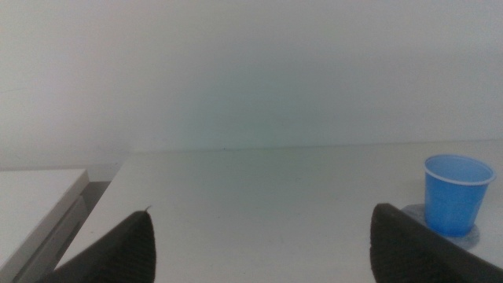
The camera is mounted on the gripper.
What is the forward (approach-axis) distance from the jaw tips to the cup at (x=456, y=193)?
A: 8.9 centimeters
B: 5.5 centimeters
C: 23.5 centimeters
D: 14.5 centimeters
C: 23.5 centimeters
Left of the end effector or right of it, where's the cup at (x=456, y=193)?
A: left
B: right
B: right
